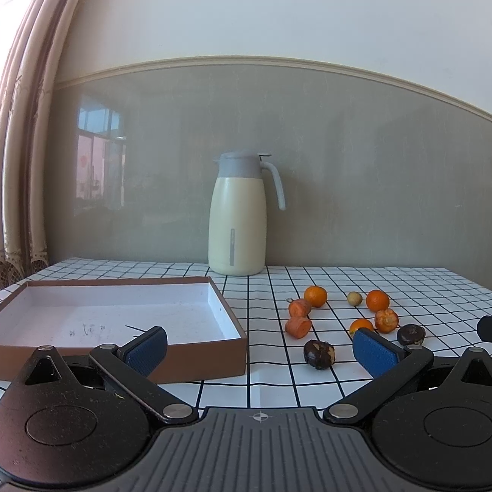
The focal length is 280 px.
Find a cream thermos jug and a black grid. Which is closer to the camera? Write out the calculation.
Cream thermos jug: pixel (238, 212), depth ≈ 59.9 cm
Black grid: pixel (438, 299), depth ≈ 51.3 cm
Depths: 51.3 < 59.9
Closer to the camera: black grid
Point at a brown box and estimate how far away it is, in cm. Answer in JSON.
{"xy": [72, 316], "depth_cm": 35.8}
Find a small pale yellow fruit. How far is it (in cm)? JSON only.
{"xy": [354, 299], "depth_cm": 48.0}
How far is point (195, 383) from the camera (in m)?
0.27
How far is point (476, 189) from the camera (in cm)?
72.6
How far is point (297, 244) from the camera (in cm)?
74.1
